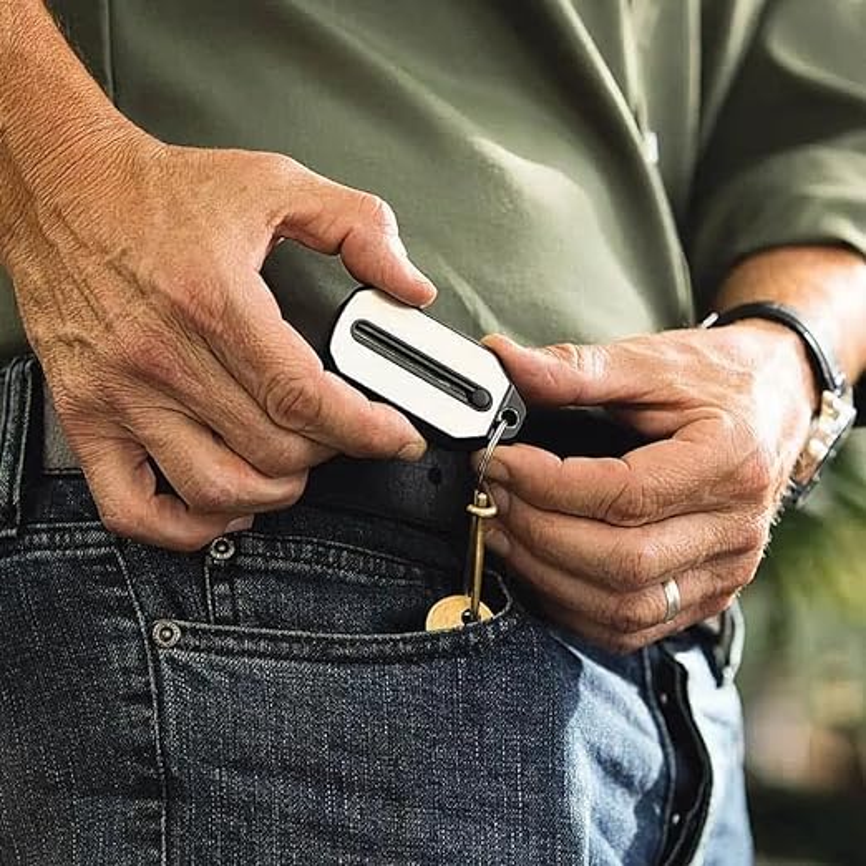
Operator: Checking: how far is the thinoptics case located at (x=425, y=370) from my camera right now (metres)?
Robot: 0.773 metres
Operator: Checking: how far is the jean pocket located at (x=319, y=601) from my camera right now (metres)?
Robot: 0.801 metres
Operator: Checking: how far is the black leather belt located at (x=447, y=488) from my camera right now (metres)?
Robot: 0.827 metres
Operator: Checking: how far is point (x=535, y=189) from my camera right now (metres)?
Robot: 0.860 metres
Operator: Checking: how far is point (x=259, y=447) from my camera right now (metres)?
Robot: 0.760 metres
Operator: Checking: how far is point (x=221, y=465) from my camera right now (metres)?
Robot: 0.766 metres
